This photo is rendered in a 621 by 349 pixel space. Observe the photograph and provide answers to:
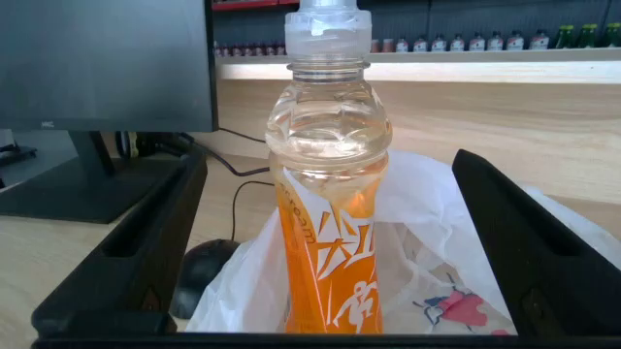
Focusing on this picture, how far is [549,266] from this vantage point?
7.4cm

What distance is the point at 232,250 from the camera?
0.31 m

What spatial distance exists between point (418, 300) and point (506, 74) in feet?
0.72

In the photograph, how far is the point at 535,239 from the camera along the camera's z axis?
0.08m

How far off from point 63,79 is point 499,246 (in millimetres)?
526

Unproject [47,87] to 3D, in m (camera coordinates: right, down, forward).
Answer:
(-0.356, -0.117, 0.430)

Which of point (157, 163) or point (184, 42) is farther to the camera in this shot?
point (157, 163)

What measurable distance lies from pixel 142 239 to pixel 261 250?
0.12 m

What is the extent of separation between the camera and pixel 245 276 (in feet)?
0.63

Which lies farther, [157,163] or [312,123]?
[157,163]

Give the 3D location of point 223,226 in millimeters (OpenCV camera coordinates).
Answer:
(-105, 65, 390)

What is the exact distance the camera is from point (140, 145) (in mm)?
589

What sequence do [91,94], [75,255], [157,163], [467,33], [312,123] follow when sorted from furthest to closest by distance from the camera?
[467,33] → [157,163] → [91,94] → [75,255] → [312,123]

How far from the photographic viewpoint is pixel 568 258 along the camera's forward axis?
0.07m

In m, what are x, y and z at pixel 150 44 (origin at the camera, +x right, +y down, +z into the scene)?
(-0.192, -0.158, 0.383)

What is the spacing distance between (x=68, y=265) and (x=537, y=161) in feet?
1.86

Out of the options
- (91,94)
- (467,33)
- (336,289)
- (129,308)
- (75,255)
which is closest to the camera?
(129,308)

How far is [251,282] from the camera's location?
18.7 cm

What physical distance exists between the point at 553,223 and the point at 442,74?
0.26 m

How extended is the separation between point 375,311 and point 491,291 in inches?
4.98

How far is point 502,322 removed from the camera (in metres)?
0.25

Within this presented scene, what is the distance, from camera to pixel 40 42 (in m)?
0.41

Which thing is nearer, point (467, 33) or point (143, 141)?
point (143, 141)
